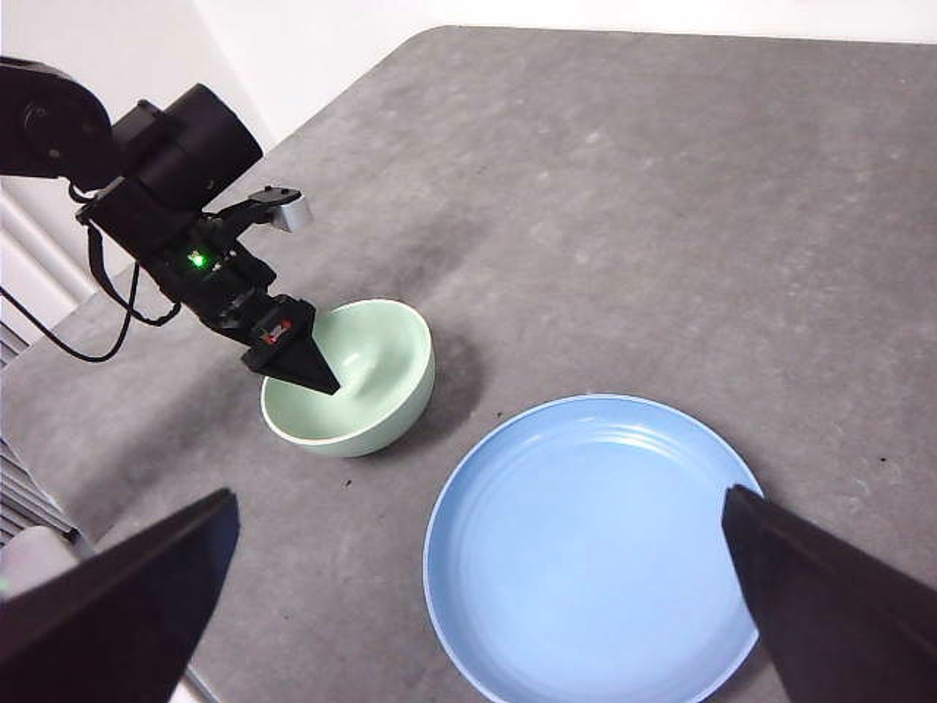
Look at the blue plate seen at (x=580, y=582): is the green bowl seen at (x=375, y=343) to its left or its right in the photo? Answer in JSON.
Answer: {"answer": "left"}
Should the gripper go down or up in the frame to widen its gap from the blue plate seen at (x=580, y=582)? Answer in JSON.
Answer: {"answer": "up"}
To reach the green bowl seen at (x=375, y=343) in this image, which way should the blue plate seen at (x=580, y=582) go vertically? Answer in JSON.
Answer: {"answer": "up"}
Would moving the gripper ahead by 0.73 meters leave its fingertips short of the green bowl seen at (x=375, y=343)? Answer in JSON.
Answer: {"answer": false}
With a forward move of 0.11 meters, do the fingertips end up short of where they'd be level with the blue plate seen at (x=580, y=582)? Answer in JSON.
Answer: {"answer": true}
